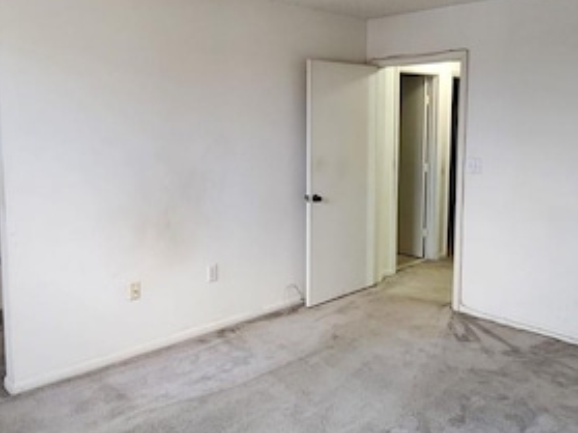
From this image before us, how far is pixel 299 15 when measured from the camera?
422cm

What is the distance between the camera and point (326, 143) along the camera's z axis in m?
4.39

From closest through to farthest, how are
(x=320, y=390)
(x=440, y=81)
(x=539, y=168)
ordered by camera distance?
(x=320, y=390), (x=539, y=168), (x=440, y=81)

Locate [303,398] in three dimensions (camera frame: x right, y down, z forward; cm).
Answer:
(8, 94, 307)

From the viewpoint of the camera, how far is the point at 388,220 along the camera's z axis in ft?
17.3

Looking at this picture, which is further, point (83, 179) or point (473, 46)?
point (473, 46)

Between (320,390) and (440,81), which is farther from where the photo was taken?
(440,81)

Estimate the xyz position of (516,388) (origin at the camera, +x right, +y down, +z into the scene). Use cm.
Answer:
(126, 93, 318)

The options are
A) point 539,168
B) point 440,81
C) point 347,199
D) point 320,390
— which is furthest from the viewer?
point 440,81

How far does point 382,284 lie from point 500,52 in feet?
7.38

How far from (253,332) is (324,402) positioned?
106 centimetres

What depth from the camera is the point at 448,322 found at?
4.20 m

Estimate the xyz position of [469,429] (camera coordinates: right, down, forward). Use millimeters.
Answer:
(862, 1000, 2767)

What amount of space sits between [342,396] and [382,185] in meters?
2.47

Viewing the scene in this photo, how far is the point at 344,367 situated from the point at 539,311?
59.5 inches

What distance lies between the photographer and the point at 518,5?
3728mm

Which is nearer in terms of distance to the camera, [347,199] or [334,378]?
[334,378]

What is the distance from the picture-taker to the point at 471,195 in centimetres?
419

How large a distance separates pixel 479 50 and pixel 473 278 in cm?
169

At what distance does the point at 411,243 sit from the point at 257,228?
98.2 inches

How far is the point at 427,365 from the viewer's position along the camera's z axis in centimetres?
347

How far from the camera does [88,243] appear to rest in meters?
3.33

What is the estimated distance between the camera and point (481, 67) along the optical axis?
13.1 ft
